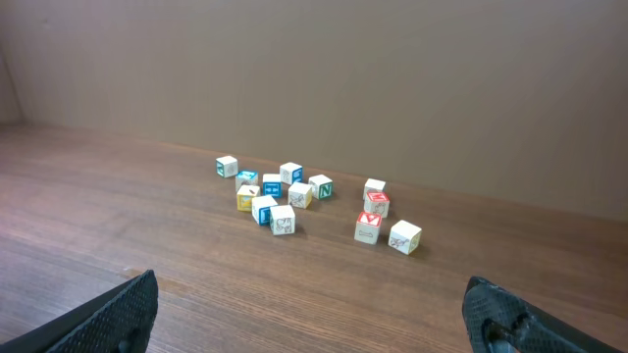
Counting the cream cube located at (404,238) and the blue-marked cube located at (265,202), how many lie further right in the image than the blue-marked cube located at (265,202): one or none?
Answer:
One
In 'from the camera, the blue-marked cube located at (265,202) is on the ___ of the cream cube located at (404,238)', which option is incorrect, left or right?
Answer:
Right
